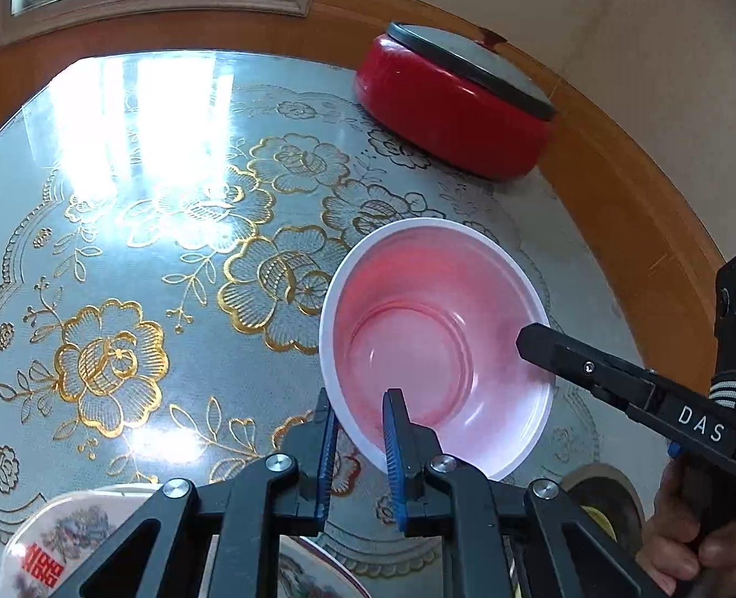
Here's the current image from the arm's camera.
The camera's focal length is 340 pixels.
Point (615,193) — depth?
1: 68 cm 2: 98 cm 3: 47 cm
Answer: 2
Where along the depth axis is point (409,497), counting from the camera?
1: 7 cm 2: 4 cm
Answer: 1
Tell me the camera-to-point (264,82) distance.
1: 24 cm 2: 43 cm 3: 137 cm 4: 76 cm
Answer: 2
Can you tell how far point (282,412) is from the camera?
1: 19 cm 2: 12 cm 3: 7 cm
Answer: 1
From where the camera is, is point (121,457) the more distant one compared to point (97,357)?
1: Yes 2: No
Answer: 2
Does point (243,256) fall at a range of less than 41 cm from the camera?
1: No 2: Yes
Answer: 2
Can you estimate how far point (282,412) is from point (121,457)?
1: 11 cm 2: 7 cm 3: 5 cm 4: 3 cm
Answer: 1
